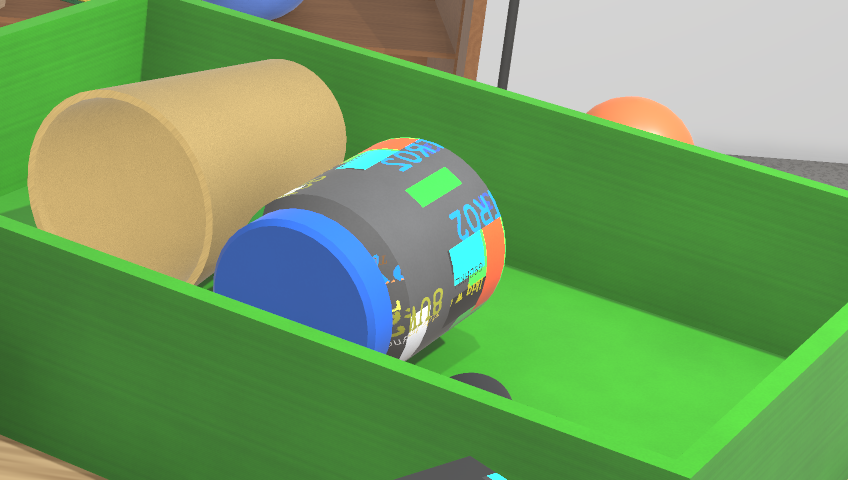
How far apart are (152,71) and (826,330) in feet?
1.26

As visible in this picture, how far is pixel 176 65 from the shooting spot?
3.176 feet

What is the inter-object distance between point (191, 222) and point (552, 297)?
0.15 metres

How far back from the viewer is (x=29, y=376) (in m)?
0.71

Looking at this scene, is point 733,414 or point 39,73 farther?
point 39,73

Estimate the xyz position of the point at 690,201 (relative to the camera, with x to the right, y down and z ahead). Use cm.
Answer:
(10.6, -1.5, 86.0)

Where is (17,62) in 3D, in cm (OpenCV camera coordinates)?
(-16.8, -7.4, 89.6)

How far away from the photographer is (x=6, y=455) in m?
0.72

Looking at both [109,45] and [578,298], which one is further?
[109,45]

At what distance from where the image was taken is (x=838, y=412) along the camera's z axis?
732 mm

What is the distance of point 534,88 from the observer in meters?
3.61

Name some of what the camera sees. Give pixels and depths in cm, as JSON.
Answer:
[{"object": "jar", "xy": [373, 249], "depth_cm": 74.7}]

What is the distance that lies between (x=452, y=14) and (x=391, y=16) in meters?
0.10

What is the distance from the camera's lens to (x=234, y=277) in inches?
30.00

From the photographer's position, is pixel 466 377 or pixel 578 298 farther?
pixel 578 298

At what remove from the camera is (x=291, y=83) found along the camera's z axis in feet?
2.85

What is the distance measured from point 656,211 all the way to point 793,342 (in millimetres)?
75

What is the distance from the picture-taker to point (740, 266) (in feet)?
2.81
